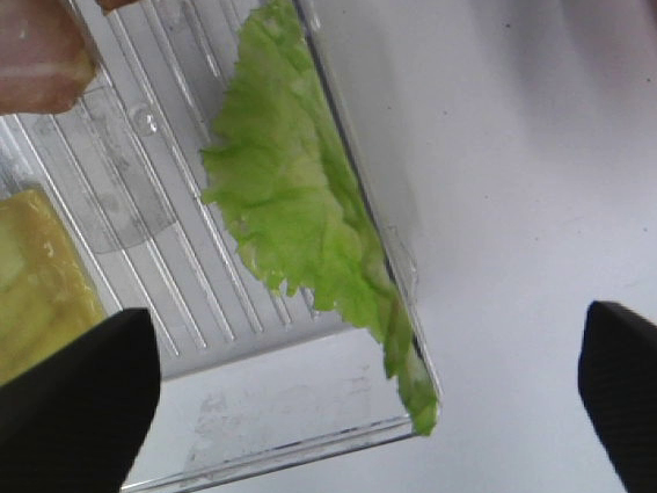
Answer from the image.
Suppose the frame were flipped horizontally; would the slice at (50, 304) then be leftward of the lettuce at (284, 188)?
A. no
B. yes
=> A.
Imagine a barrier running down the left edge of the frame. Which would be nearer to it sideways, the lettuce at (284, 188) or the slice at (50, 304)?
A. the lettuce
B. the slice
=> B.
